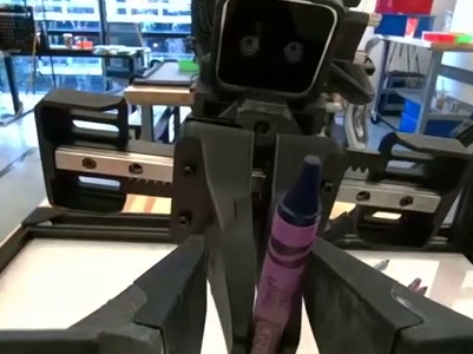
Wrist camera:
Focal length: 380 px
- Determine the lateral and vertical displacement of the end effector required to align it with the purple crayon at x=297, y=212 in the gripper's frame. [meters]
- Right 0.007 m, up 0.021 m
